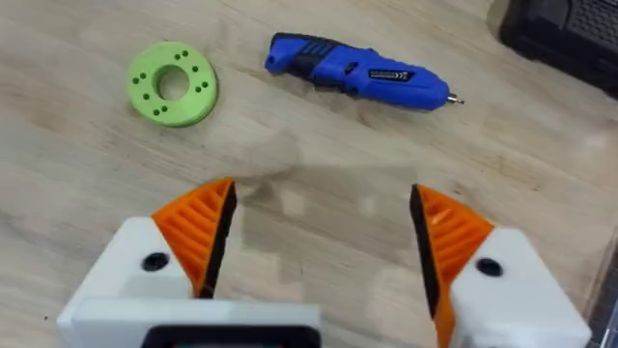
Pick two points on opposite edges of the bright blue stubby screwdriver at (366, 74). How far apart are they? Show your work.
True span ≈ 5.3 cm
Opposite edges: (361, 97), (372, 49)
Span in pixels = sqrt((372 - 361)^2 + (97 - 49)^2) = 49 px
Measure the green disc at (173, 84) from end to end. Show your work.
True span ≈ 8.9 cm
Opposite edges: (127, 84), (216, 84)
Span in pixels = 216 - 127 = 89 px
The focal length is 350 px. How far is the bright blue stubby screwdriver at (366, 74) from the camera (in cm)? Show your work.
Depth = focal length * true span / span in pixels = 350 * 5.3 / 49 = 37.9 cm
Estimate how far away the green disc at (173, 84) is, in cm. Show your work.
Depth = focal length * true span / span in pixels = 350 * 8.9 / 89 = 35.0 cm
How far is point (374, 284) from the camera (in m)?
0.408
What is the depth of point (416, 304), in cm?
41.4
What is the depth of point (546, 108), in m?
0.444
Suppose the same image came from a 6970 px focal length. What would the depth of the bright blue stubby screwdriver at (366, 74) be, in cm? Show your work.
Depth = focal length * true span / span in pixels = 6970 * 5.3 / 49 = 753.9 cm
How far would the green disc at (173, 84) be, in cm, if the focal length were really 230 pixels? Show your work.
Depth = focal length * true span / span in pixels = 230 * 8.9 / 89 = 23.0 cm
